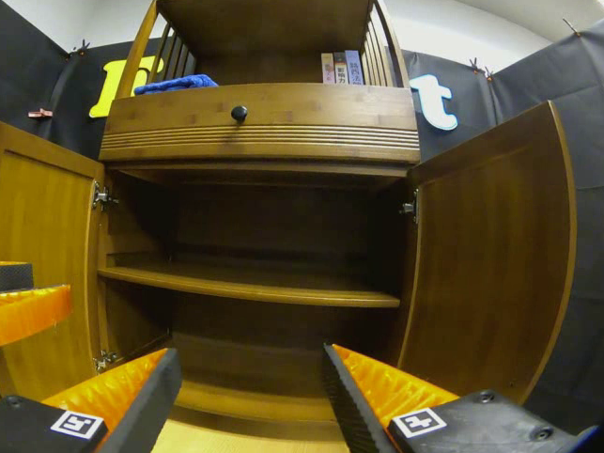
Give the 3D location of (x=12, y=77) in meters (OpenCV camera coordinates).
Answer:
(-1.035, -0.632, 0.580)

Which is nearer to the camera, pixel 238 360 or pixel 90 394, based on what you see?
pixel 90 394

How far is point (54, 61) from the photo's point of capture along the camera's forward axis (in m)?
0.791

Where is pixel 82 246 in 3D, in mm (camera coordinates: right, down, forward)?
(-377, 45, 421)

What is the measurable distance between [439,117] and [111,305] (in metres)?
1.255

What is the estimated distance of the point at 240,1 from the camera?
599 mm

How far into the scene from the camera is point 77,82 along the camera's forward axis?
0.891 m

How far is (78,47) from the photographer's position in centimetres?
93.0

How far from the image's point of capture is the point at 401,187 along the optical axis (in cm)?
48.3

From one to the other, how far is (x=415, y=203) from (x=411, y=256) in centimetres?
8.5

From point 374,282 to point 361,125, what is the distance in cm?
36.0

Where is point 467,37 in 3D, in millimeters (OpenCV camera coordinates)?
(1135, -1310, 1343)

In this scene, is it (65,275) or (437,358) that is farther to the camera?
(65,275)

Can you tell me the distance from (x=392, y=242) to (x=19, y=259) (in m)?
0.589

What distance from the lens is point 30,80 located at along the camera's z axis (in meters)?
0.682

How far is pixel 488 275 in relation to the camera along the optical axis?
0.814ft

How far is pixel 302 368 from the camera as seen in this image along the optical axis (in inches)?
27.90

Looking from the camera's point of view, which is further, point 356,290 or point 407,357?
point 356,290

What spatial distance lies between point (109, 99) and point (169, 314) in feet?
3.068

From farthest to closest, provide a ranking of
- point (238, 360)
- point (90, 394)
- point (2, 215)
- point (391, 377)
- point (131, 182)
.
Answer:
point (238, 360)
point (131, 182)
point (2, 215)
point (391, 377)
point (90, 394)

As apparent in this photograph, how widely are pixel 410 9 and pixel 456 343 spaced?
83.25 inches

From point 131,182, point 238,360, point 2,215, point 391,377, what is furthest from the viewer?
point 238,360

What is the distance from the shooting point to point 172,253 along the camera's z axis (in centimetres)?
79.6
